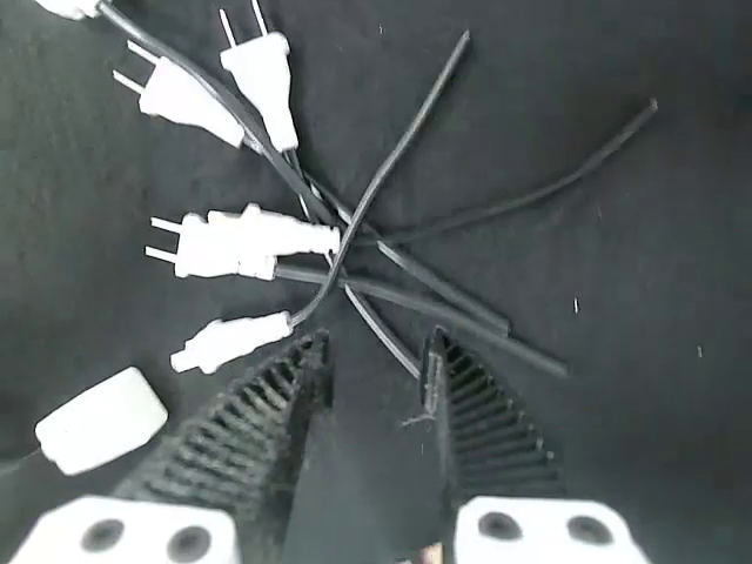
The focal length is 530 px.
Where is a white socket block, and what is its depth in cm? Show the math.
Location: (111, 420)
Edges: (45, 454), (155, 396)
Apparent size = sqrt((155 - 45)^2 + (454 - 396)^2) = 124 px
Actual size ≈ 5.2 cm
Distance = focal length * actual size / apparent size = 530 * 5.2 / 124 = 22.2 cm
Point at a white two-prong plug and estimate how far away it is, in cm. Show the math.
Location: (230, 243)
Edges: (179, 239), (339, 243)
Apparent size = sqrt((339 - 179)^2 + (243 - 239)^2) = 160 px
Actual size ≈ 6.3 cm
Distance = focal length * actual size / apparent size = 530 * 6.3 / 160 = 20.9 cm
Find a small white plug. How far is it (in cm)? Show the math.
Location: (223, 341)
Edges: (220, 320), (239, 357)
Apparent size = sqrt((239 - 220)^2 + (357 - 320)^2) = 42 px
Actual size ≈ 1.7 cm
Distance = focal length * actual size / apparent size = 530 * 1.7 / 42 = 21.5 cm
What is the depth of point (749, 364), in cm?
20.5
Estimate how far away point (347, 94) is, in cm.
19.9
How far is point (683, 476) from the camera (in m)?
0.219
